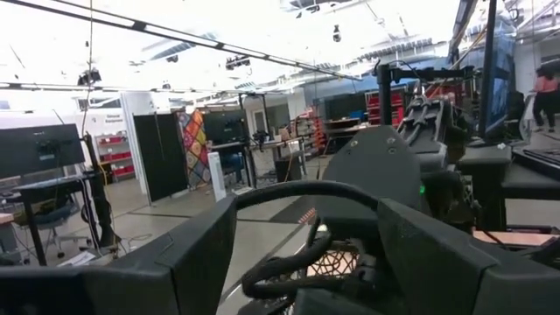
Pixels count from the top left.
the surface at <51, 153> ↔ the surface at <257, 115> distance	3.20 metres
deeper of the surface at <141, 143> and the surface at <19, 166>	the surface at <141, 143>
the surface at <82, 230> to the surface at <19, 166> dist	1.29 metres
